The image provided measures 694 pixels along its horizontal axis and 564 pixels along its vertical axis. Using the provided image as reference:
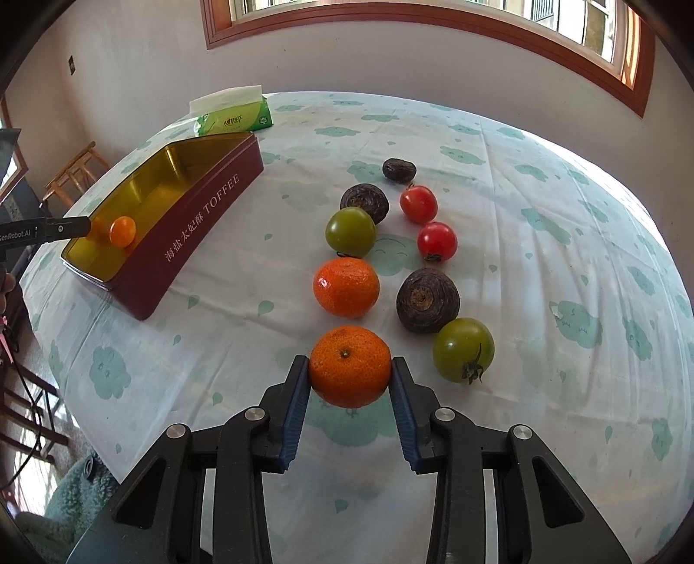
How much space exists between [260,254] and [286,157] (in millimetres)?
175

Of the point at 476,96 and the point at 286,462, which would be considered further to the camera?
the point at 476,96

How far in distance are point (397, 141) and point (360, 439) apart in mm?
363

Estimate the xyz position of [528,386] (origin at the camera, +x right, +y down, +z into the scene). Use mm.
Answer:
(121, 68, 137)

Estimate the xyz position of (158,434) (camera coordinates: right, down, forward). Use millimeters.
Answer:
(-126, 100, 123)

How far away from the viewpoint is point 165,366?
0.153 m

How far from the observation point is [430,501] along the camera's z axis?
103 millimetres

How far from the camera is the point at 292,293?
0.189 metres

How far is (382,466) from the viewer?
11.8 cm

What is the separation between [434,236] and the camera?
18.7 cm

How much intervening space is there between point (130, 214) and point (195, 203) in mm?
183

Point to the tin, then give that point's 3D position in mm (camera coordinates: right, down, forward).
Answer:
(203, 217), at (-136, -63, 225)

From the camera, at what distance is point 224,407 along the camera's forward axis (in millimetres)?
139

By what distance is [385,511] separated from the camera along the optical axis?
4.01 inches

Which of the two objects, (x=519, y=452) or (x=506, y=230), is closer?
(x=519, y=452)

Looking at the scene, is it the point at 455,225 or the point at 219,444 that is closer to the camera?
the point at 219,444

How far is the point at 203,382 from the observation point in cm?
14.8

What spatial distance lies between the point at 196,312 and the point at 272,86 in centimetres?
96.4
